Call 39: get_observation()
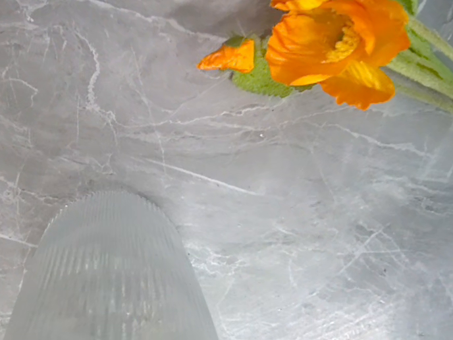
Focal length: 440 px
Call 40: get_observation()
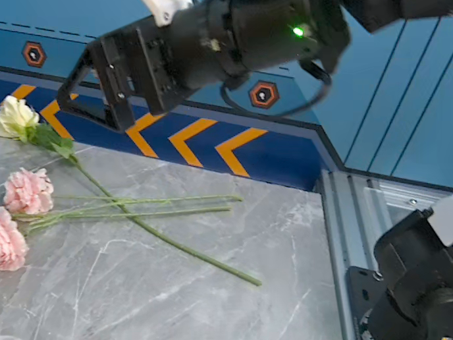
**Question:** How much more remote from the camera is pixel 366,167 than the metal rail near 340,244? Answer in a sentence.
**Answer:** The difference in camera distance, pixel 366,167 minus the metal rail near 340,244, is 0.139 metres.

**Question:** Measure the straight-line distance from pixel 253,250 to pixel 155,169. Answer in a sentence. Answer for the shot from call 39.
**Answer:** Between pixel 253,250 and pixel 155,169, the distance is 0.072 metres.

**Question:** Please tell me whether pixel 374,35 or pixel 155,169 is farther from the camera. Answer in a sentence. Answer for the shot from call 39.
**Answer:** Between pixel 374,35 and pixel 155,169, the one lying at greater depth is pixel 155,169.

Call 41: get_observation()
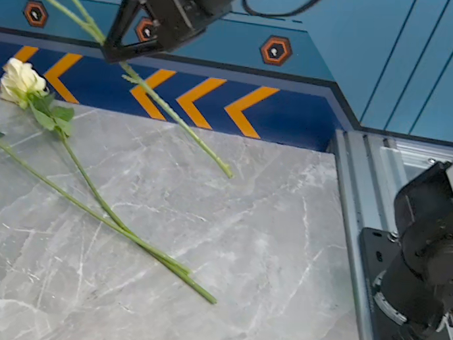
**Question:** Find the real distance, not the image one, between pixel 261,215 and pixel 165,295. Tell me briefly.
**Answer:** Straight-line distance, pixel 261,215 to pixel 165,295: 0.180 metres.

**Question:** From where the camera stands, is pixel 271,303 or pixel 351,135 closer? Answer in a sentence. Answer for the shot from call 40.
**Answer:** Measured from the camera, the closer of pixel 271,303 and pixel 351,135 is pixel 271,303.

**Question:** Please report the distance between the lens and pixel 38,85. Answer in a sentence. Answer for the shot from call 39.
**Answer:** The estimated depth of pixel 38,85 from the camera is 0.237 metres.

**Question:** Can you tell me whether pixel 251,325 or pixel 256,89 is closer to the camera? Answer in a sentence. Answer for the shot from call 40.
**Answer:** Of pixel 251,325 and pixel 256,89, nearest the camera position is pixel 251,325.

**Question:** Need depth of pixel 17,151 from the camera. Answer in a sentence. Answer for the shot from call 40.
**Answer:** The distance from the camera to pixel 17,151 comes out to 0.672 metres.

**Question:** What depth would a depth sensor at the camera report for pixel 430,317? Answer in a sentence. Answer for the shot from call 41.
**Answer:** The camera sees pixel 430,317 at a depth of 0.507 metres.

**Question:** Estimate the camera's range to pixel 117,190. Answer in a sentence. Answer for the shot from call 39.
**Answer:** The z-distance from the camera to pixel 117,190 is 0.250 metres.

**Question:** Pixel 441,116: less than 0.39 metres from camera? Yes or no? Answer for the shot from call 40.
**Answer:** No.

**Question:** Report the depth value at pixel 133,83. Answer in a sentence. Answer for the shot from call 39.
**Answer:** The scene depth at pixel 133,83 is 0.249 metres.

